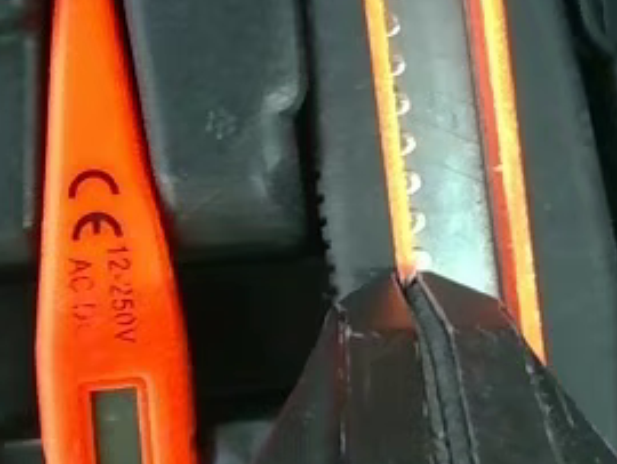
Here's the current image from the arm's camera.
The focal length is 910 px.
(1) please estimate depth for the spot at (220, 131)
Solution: 102 millimeters
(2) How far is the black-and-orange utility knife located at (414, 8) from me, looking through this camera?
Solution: 107 millimeters
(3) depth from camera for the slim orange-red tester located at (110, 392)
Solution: 99 millimeters
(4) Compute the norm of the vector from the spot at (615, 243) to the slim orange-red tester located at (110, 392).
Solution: 61 millimeters
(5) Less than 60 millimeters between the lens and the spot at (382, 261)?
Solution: no
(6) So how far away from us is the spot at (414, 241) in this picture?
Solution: 106 millimeters
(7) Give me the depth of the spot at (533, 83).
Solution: 104 millimeters
